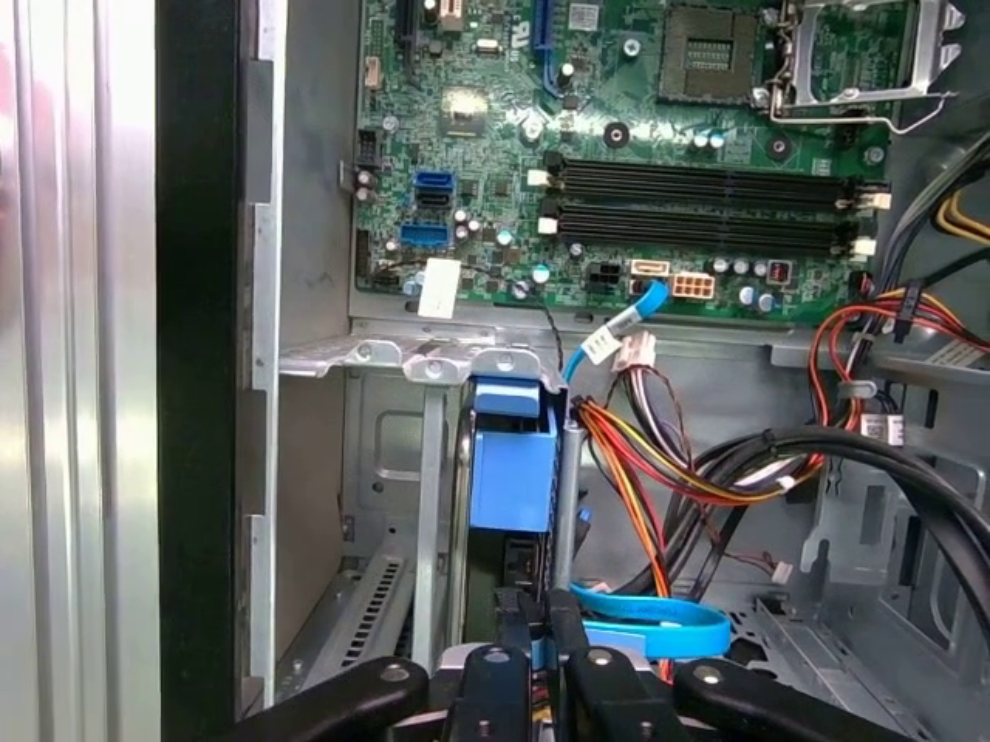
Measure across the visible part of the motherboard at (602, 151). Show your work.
True span ≈ 24.3 cm
Endpoints: (358, 138), (883, 167)
Apparent span = √((883 - 358)² + (167 - 138)²) = 526 px
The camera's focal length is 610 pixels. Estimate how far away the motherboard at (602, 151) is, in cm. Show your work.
Distance from the camera = focal length · true span / apparent span = 610 · 24.3 / 526 = 28.2 cm
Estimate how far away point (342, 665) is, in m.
0.220
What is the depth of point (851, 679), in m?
0.261
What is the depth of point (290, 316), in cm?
22.9
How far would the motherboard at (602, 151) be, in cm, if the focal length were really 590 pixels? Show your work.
Distance from the camera = focal length · true span / apparent span = 590 · 24.3 / 526 = 27.3 cm
